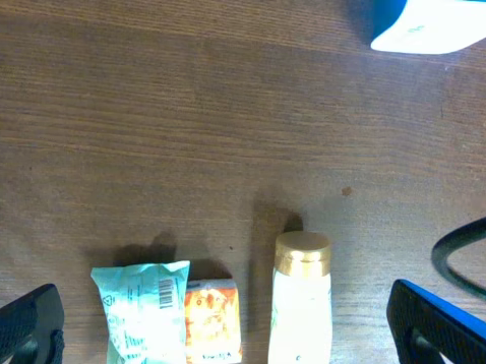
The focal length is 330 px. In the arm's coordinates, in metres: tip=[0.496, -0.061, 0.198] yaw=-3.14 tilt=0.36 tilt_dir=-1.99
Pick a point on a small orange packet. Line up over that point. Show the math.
Small orange packet: at (214, 349)
Where the gripper would land: (192, 191)
Gap right in the picture ≈ 0.018 m
Gap up in the picture ≈ -0.139 m
Picture right, in the arm's axes = (cos(yaw), sin(yaw)) = (cos(-3.14), sin(-3.14)) = (-1.000, -0.002)
Picture up, in the arm's axes = (-sin(yaw), cos(yaw)) = (0.002, -1.000)
Move = gap right * picture right + gap up * picture up = 0.018 * (-1.000, -0.002) + (-0.139) * (0.002, -1.000) = (-0.018, 0.139) m
New position = tip + move = (0.496, -0.061) + (-0.018, 0.139) = (0.478, 0.078) m
Length of the move = sqrt((-0.018)^2 + 0.139^2) = 0.140 m
Lined up to begin with (within 0.02 m)? 0.140 >= 0.02, so no
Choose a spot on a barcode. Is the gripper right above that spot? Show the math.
Barcode: at (164, 283)
Where the gripper would land: (192, 191)
Gap right in the picture ≈ -0.025 m
Gap up in the picture ≈ -0.073 m
Picture right, in the arm's axes = (cos(yaw), sin(yaw)) = (cos(-3.14), sin(-3.14)) = (-1.000, -0.002)
Picture up, in the arm's axes = (-sin(yaw), cos(yaw)) = (0.002, -1.000)
Move = gap right * picture right + gap up * picture up = -0.025 * (-1.000, -0.002) + (-0.073) * (0.002, -1.000) = (0.025, 0.073) m
New position = tip + move = (0.496, -0.061) + (0.025, 0.073) = (0.521, 0.012) m
Length of the move = sqrt(0.025^2 + 0.073^2) = 0.077 m
Lined up (within 0.02 m)? 0.077 >= 0.02, so no
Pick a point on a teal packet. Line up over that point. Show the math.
Teal packet: at (141, 289)
Where the gripper would land: (192, 191)
Gap right in the picture ≈ -0.043 m
Gap up in the picture ≈ -0.076 m
Picture right, in the arm's axes = (cos(yaw), sin(yaw)) = (cos(-3.14), sin(-3.14)) = (-1.000, -0.002)
Picture up, in the arm's axes = (-sin(yaw), cos(yaw)) = (0.002, -1.000)
Move = gap right * picture right + gap up * picture up = -0.043 * (-1.000, -0.002) + (-0.076) * (0.002, -1.000) = (0.043, 0.076) m
New position = tip + move = (0.496, -0.061) + (0.043, 0.076) = (0.539, 0.015) m
Length of the move = sqrt(0.043^2 + 0.076^2) = 0.087 m
Lined up to begin with (within 0.02 m)? 0.087 >= 0.02, so no
